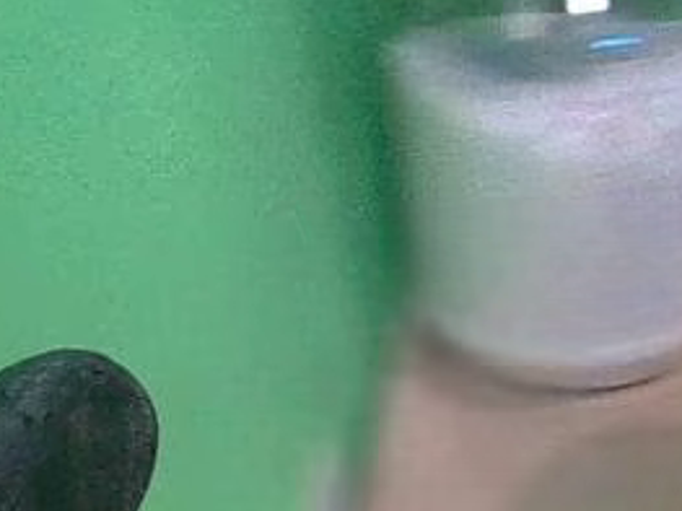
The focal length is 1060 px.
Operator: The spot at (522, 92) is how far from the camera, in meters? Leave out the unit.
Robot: 0.286
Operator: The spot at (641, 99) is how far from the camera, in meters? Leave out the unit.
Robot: 0.285
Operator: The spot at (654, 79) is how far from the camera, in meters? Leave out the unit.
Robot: 0.284
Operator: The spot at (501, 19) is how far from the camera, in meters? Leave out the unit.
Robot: 0.286
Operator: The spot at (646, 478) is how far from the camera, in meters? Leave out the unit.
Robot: 0.285
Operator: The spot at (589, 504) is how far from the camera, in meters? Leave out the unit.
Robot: 0.278
